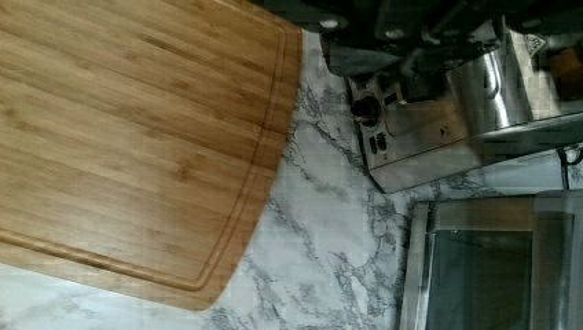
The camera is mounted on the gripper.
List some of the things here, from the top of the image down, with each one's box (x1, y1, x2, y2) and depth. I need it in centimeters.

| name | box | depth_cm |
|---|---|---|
| wooden cutting board | [0, 0, 301, 309] | 36.5 |
| silver espresso machine | [349, 32, 583, 192] | 29.2 |
| silver toaster oven | [400, 191, 583, 330] | 39.3 |

